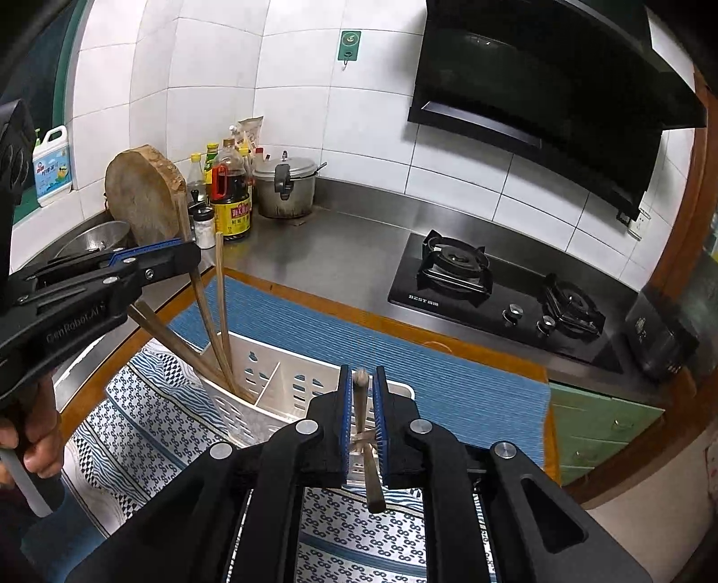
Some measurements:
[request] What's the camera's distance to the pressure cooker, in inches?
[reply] 26.8 inches
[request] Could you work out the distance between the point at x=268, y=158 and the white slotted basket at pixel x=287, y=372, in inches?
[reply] 37.8 inches
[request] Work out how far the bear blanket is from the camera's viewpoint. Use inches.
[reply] The camera can't see the bear blanket from here.
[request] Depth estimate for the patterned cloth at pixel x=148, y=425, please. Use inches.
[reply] 10.7 inches
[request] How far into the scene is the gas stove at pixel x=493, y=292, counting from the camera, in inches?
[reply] 28.1 inches
